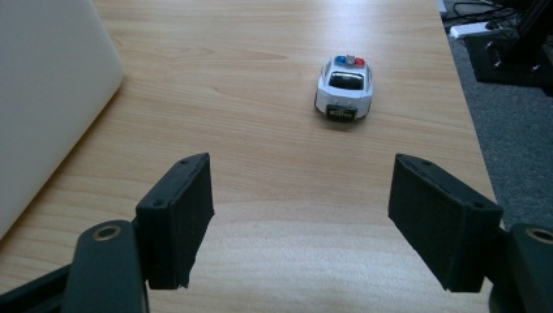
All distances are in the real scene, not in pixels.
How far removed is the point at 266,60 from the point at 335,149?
0.385 ft

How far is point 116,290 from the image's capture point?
5.0 cm

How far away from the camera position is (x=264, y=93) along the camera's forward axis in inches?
9.46

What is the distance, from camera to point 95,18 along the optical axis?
8.06 inches

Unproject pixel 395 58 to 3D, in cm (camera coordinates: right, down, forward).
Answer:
(11.1, -9.1, 26.1)

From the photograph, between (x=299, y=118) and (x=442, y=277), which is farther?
(x=299, y=118)

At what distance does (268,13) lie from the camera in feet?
1.034

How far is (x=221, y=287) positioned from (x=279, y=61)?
196 mm

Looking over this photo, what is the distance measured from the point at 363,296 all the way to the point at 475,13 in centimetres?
175.9

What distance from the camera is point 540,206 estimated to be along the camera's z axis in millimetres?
836

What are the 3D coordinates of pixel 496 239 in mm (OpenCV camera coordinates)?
(53, 20, 67)

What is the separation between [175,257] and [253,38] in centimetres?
26.1

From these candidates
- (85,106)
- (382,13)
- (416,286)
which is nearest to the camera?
(416,286)

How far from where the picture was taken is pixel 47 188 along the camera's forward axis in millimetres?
193

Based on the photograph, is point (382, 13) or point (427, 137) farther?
point (382, 13)

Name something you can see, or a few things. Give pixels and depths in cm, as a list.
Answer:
- toy police car (346, 86): 20.2 cm

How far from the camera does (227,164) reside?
199 millimetres

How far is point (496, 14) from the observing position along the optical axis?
140.2cm
